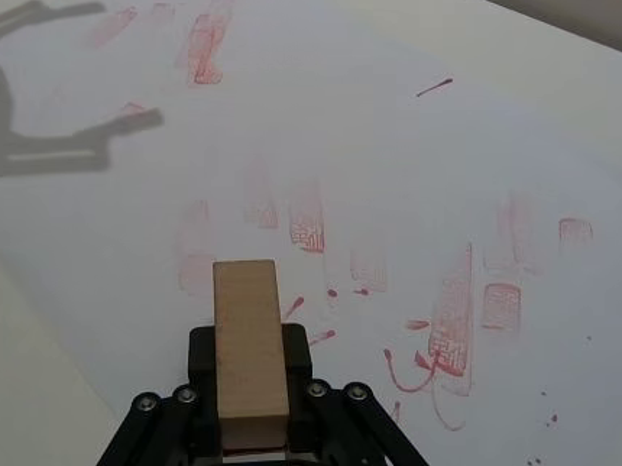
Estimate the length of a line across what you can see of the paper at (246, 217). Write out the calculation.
True size ≈ 27.9 cm
Edge pixels: (3, 72), (614, 438)
Apparent size = sqrt((614 - 3)^2 + (438 - 72)^2) = 712 px
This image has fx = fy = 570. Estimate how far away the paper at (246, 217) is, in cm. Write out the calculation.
Distance from the camera = focal length * true size / apparent size = 570 * 27.9 / 712 = 22.3 cm
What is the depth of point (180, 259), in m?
0.210
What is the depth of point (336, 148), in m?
0.240
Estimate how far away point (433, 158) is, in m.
0.236
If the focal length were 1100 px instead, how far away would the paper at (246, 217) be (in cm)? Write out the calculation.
Distance from the camera = focal length * true size / apparent size = 1100 * 27.9 / 712 = 43.1 cm
